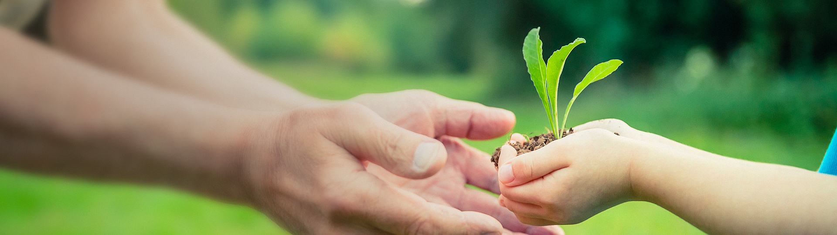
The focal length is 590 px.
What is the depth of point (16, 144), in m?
0.32
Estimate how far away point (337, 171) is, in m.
0.34
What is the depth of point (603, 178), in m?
0.36
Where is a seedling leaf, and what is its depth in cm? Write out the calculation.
Location: (537, 68)
Opposite edges: (529, 31), (553, 129)
Apparent size = sqrt((553 - 529)^2 + (129 - 31)^2) = 101 px
True size: about 6.6 cm
Distance = focal length * true size / apparent size = 590 * 6.6 / 101 = 38.6 cm
